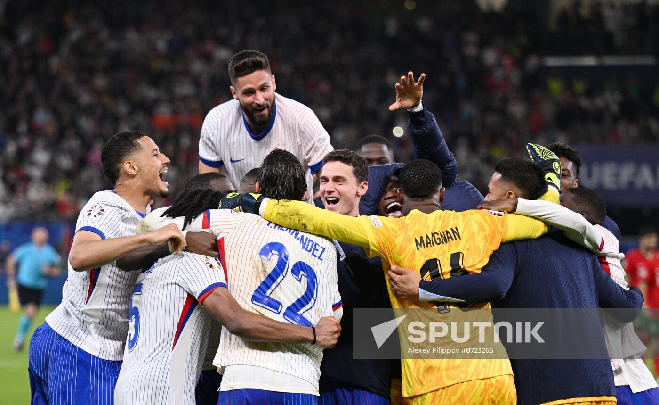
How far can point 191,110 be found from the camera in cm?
4462

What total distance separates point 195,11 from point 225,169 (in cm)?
3935

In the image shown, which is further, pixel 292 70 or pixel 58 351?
pixel 292 70

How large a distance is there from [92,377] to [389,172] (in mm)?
3197

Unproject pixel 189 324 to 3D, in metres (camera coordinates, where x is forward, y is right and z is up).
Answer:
(7.85, -0.80, -0.70)

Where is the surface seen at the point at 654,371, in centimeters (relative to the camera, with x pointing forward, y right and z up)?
(2228, 527, -274)

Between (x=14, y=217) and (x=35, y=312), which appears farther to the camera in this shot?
(x=14, y=217)

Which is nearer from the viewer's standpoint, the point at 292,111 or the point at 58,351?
the point at 58,351

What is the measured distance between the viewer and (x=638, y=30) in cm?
4937

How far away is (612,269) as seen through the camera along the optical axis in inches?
380

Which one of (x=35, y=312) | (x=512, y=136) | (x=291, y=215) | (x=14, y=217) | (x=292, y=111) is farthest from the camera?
(x=512, y=136)

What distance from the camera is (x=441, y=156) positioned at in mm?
10539

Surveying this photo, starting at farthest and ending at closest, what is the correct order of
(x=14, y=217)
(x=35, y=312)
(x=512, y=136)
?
(x=512, y=136) > (x=14, y=217) > (x=35, y=312)

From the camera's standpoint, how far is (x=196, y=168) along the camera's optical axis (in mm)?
39156

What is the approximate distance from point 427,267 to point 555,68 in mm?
41549

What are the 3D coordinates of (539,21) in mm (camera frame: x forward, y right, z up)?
(52500, 8044, 6900)

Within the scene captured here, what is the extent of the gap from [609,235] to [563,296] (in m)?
1.79

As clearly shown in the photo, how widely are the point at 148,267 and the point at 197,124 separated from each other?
3604cm

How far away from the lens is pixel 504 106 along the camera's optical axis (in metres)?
46.7

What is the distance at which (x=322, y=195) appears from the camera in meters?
9.70

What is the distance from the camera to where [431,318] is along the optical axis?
26.8 ft

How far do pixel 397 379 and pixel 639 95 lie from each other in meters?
38.8

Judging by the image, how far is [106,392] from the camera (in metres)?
8.50
